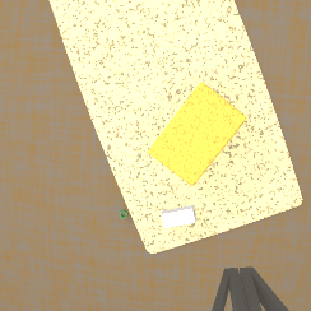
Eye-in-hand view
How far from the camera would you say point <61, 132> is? Roughly 17 inches
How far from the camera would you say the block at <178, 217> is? Roughly 16 inches
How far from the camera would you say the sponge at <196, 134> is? Roughly 15 inches
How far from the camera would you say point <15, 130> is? Roughly 17 inches
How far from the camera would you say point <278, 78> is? Roughly 15 inches
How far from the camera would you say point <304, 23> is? Roughly 14 inches
